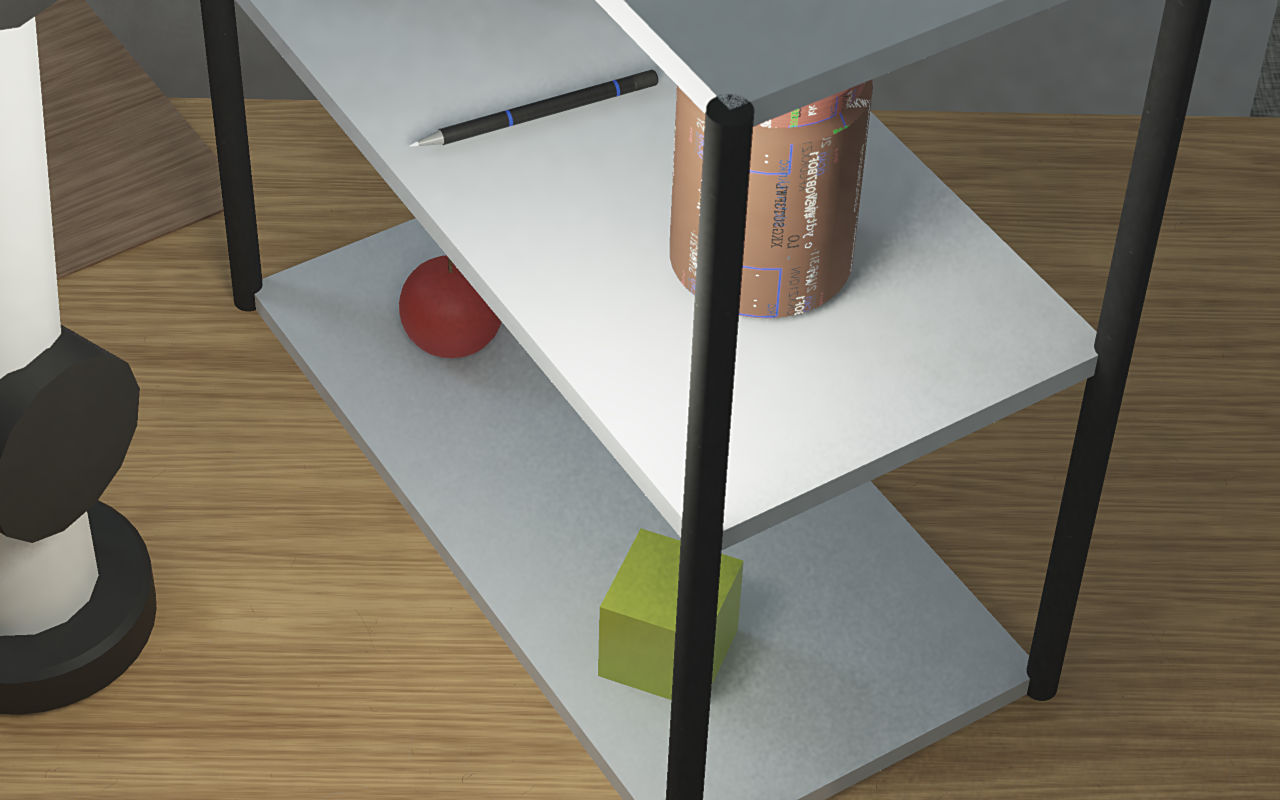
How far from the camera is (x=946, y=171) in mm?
1795

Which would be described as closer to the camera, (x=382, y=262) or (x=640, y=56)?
(x=640, y=56)

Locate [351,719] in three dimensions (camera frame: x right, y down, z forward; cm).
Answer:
(-15.5, 17.1, 148.1)

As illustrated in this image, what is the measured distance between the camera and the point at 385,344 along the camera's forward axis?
1655mm

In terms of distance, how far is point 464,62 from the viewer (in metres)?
1.447

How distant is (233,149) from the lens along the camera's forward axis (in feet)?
5.232

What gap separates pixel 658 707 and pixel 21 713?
1.113 ft

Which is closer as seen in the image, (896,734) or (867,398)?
(867,398)

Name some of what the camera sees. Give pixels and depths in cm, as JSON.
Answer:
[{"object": "pen", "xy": [540, 109], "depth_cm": 141.2}]

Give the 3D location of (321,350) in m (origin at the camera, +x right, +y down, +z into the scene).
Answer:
(-0.190, -0.030, 1.650)

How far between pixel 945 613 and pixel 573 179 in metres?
0.334

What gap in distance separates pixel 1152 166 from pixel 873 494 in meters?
0.406

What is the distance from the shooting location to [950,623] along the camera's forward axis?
1519 millimetres

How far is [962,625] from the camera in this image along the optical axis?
1.519 metres

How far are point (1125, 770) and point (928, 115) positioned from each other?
53.3cm

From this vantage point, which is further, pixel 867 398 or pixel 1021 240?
pixel 1021 240

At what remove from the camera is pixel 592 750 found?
146.1 centimetres

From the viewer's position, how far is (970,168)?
1.798 metres
